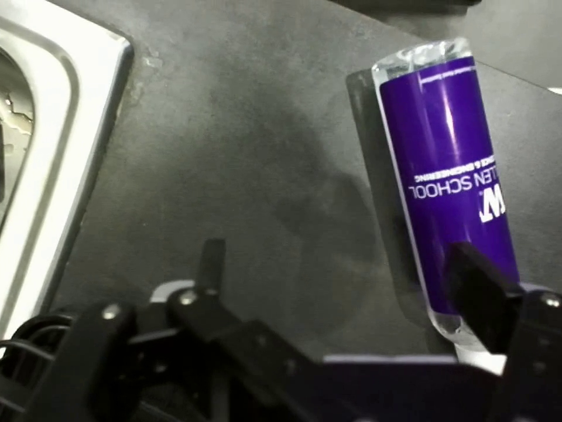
What's the range from the camera to the surface at (276, 101)? Roughly is fine. Tell me briefly.
Maybe 25 centimeters.

quick q: the surface at (533, 314) under 20 centimeters from the cam? True or false?
true

how far the surface at (533, 314) from the surface at (487, 402)
Roughly is fine. Tell me briefly.
Somewhere around 4 centimeters.

How far from the camera would you say the surface at (41, 296) is? Roughly is fine. Tell me briefly.
Approximately 26 centimeters.

The surface at (487, 402) or the surface at (171, 204): which one is farther away from the camera? Tell me briefly.
The surface at (171, 204) is farther.

How far does the camera sit from the surface at (446, 97)? Roughly is fine. Tell me briefly.
About 20 centimeters.

